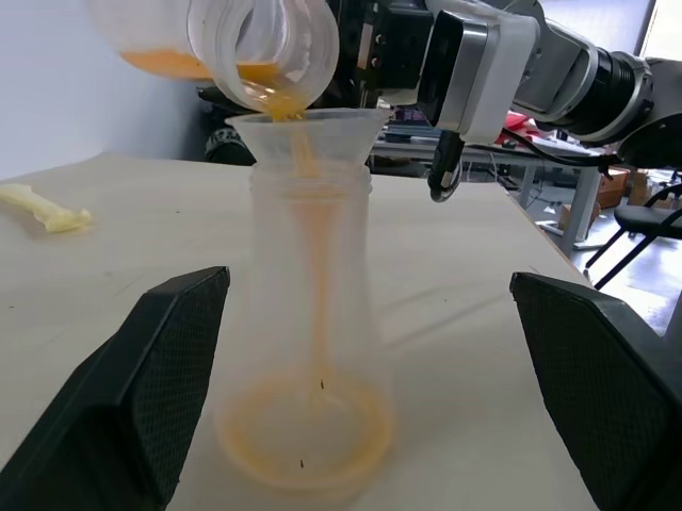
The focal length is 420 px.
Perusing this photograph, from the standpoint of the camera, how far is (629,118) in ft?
0.94

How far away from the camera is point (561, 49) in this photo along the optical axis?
0.820ft

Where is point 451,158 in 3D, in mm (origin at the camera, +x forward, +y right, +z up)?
(196, 52, 46)

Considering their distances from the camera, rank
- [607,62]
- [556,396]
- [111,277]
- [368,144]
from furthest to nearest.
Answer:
[111,277] > [607,62] > [368,144] > [556,396]

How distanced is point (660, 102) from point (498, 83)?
0.697 ft

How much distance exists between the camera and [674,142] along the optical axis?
0.30 meters

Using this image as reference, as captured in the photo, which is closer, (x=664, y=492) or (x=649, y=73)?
(x=664, y=492)

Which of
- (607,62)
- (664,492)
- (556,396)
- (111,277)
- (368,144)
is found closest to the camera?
(664,492)

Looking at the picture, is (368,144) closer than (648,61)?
Yes

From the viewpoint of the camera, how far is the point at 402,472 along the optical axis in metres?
0.20

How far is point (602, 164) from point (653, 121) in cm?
5.2

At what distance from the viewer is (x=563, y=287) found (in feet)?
0.27

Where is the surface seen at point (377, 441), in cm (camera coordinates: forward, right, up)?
(20.9, 1.9, -9.3)

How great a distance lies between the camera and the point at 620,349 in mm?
64

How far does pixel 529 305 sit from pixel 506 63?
0.332 ft

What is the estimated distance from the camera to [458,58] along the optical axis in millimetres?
157

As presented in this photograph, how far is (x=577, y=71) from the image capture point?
259 millimetres

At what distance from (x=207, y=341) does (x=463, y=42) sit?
0.14m

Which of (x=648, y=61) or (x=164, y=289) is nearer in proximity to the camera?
(x=164, y=289)

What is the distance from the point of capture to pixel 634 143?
303mm

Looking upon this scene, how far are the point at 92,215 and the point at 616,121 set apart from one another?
0.54 metres

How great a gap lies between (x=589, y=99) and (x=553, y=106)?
0.080 feet

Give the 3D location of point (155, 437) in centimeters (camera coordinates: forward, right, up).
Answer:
(6.3, -2.8, -2.7)
